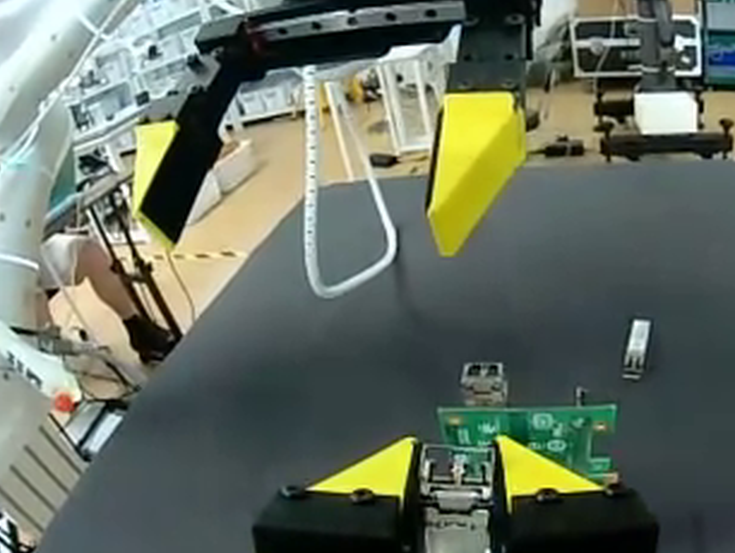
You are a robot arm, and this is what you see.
- Distance of the point at (731,8) relative to the point at (654,94)? (in m) No need to be exact.
- Approx. 1.8 m.
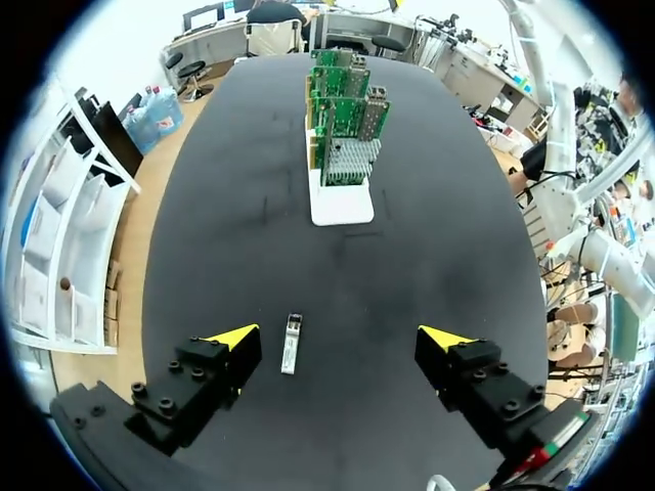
- Distance of the point at (385,325) relative to the point at (268,94)? (in m) No need to be exact.
- Approx. 0.5 m.
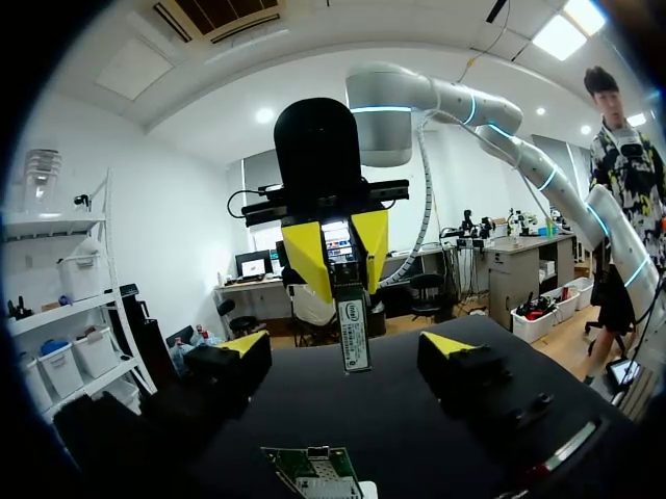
- Distance of the point at (181,156) relative to the point at (241,237)? (in m) No need to be exact.
- Approx. 1.5 m.
